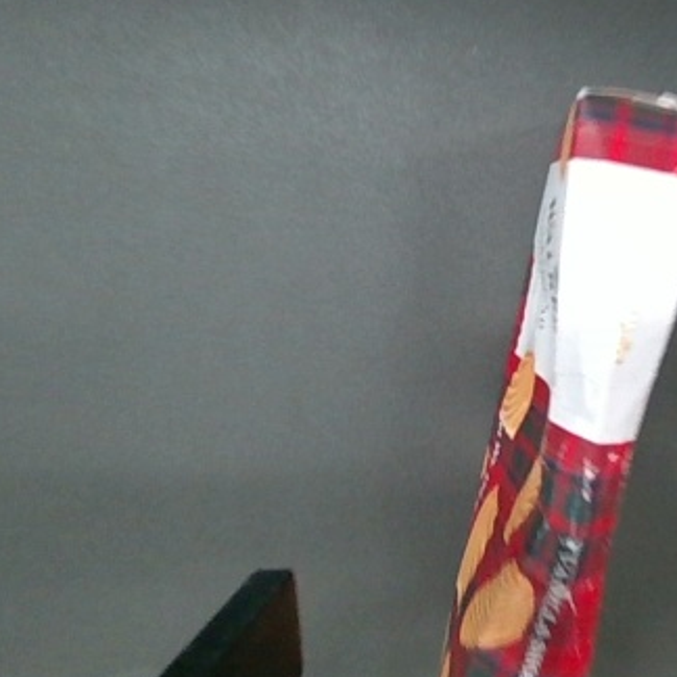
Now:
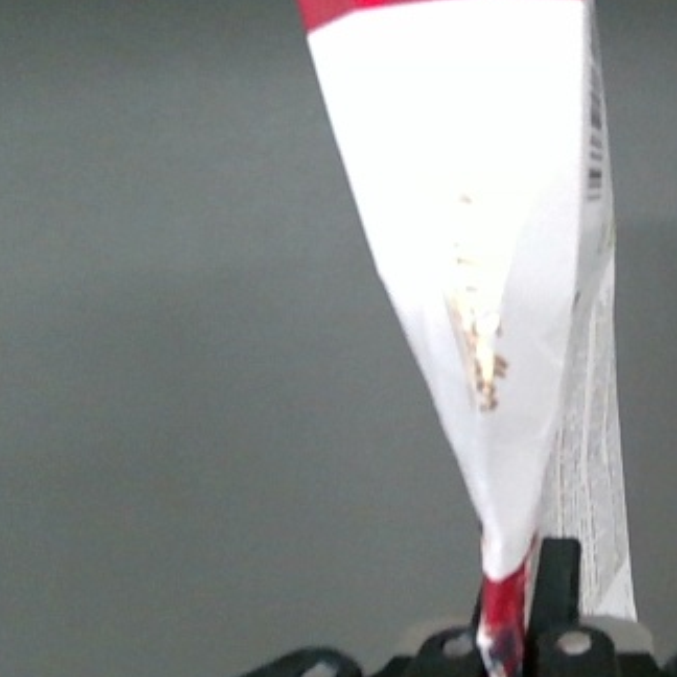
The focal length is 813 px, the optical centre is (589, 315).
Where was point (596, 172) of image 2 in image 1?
moved
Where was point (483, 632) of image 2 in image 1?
on the gripper
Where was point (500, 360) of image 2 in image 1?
moved
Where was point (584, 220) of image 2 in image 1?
moved
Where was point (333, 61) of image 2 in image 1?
moved
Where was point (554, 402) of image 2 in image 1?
moved
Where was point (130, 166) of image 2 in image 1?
out of view
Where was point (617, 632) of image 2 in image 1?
on the gripper
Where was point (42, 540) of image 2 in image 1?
out of view
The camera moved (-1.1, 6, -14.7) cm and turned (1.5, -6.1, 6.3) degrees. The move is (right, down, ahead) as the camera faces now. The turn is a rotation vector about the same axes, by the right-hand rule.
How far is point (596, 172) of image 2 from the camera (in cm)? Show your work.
Same point in image 1: it moved, so can't triangulate
Depth by eye: about 12.6 cm
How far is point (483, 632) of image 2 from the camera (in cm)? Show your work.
Same point in image 1: it moves with the camera, so can't triangulate
Depth by eye: about 11.8 cm
